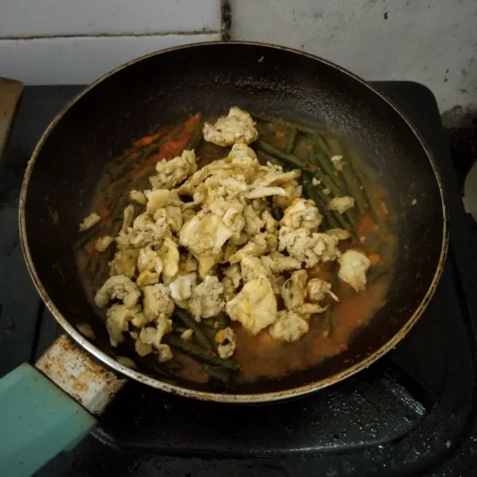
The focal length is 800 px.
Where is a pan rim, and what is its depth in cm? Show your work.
Position in the image: (203, 393)
Edge pixels: (21, 244), (444, 260)
Apparent span = sqrt((444 - 21)**2 + (260 - 244)**2) = 423 px
Actual span ~ 24.2 cm
Depth = focal length * actual span / apparent span = 800 * 24.2 / 423 = 45.8 cm
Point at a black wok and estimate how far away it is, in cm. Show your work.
Position in the image: (214, 96)
Edge pixels: (29, 163), (443, 204)
Apparent span = sqrt((443 - 29)**2 + (204 - 163)**2) = 416 px
Actual span ~ 29.4 cm
Depth = focal length * actual span / apparent span = 800 * 29.4 / 416 = 56.5 cm
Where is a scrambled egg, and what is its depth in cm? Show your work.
Position in the image: (221, 248)
Edge pixels: (97, 291), (352, 205)
Apparent span = sqrt((352 - 97)**2 + (291 - 205)**2) = 269 px
Actual span ~ 17.9 cm
Depth = focal length * actual span / apparent span = 800 * 17.9 / 269 = 53.2 cm
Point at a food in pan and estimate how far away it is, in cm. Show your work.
Position in the image: (235, 248)
Edge pixels: (78, 262), (393, 234)
Apparent span = sqrt((393 - 78)**2 + (262 - 234)**2) = 316 px
Actual span ~ 21.2 cm
Depth = focal length * actual span / apparent span = 800 * 21.2 / 316 = 53.7 cm
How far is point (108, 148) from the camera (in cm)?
58.4
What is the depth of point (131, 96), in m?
0.585
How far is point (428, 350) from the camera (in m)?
0.521
